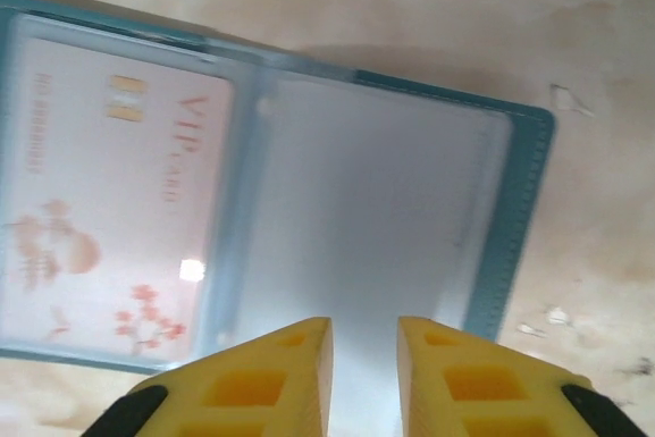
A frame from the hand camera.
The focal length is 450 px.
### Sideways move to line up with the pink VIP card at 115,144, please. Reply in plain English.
The left/right gap between the gripper fingers and the pink VIP card at 115,144 measures 2.6 inches left.

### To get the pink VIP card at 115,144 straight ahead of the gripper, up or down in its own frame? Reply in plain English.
For pointing at the pink VIP card at 115,144, the required vertical shift in the end effector's frame is up.

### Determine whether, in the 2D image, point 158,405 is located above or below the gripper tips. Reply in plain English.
In the 2D image, point 158,405 is below the gripper tips.

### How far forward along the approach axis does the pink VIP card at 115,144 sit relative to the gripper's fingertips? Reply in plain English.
The along-axis distance from the fingertips to the pink VIP card at 115,144 works out to 1.6 inches.

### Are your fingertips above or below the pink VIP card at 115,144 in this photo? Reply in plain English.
The fingertips appear below the pink VIP card at 115,144 in the photo.

